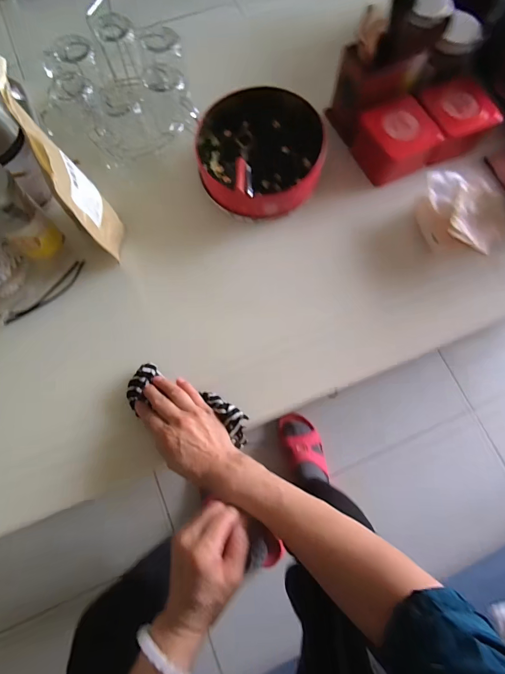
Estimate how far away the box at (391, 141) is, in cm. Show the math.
Endpoints: (354, 159), (432, 120)
Real size ≈ 13.5 cm
Apparent size = √((432 − 354)² + (159 − 120)²) = 87 px
Focal length ≈ 350 px
Depth = focal length × real size ÷ apparent size = 350 × 13.5 ÷ 87 = 54.3 cm
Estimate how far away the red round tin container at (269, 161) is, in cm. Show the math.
Endpoints: (260, 86), (260, 219)
Real size ≈ 20.1 cm
Apparent size = 219 − 86 = 133 px
Depth = focal length × real size ÷ apparent size = 350 × 20.1 ÷ 133 = 52.9 cm
